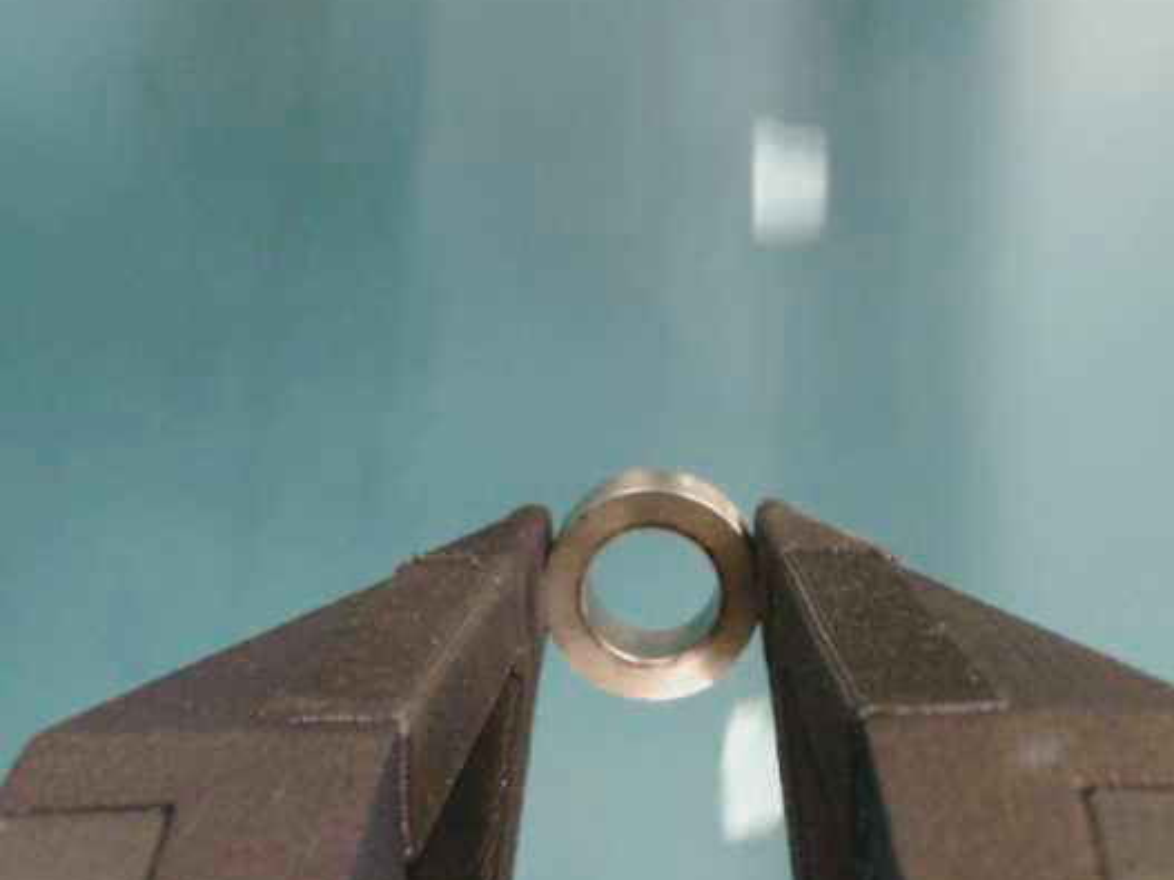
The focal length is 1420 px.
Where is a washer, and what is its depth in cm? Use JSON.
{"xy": [649, 662], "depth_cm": 16.2}
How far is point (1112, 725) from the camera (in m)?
0.08
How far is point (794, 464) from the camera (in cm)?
22.7
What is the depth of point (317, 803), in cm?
7.7
